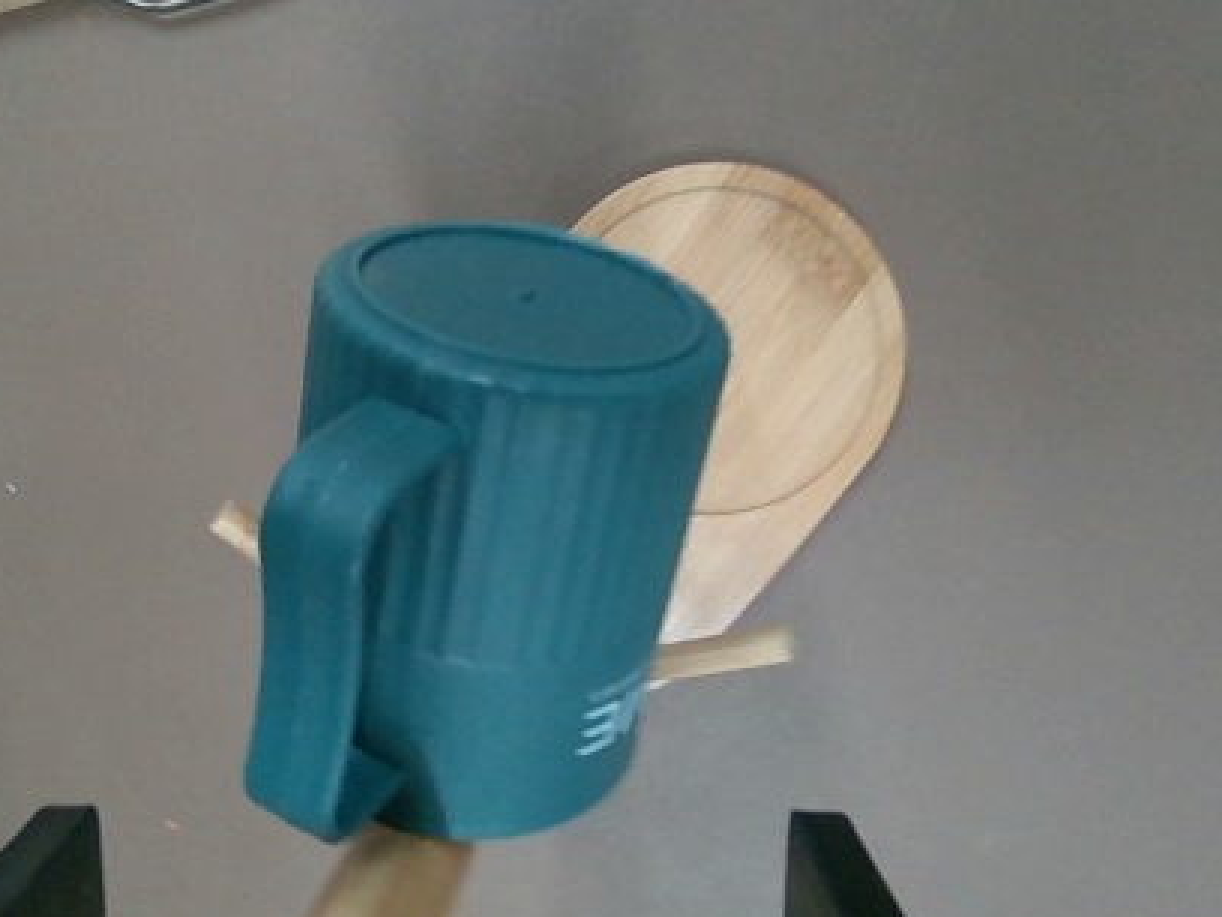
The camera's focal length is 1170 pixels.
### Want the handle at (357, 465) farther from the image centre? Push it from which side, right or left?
right

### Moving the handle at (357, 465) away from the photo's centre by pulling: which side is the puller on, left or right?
left

